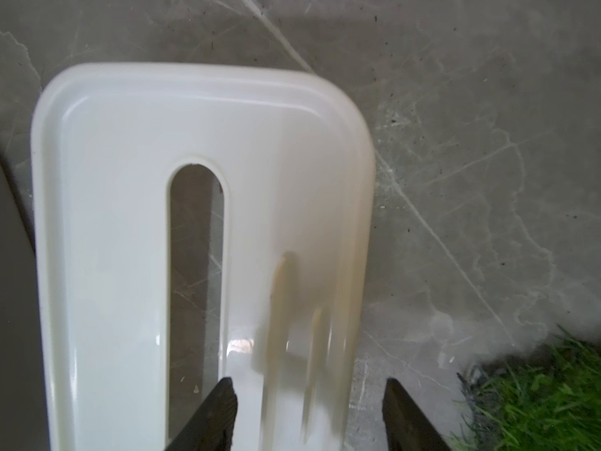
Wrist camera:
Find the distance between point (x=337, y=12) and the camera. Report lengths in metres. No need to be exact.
About 0.13 m.
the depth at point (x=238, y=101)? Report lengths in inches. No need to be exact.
4 in.
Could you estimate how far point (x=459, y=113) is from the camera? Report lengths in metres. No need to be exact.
0.12 m from the camera.
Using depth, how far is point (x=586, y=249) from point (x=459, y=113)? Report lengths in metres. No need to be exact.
Roughly 0.08 m.
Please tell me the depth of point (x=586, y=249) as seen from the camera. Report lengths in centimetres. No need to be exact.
Estimated at 12 cm.
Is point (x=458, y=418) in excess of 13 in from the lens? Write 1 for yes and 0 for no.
0
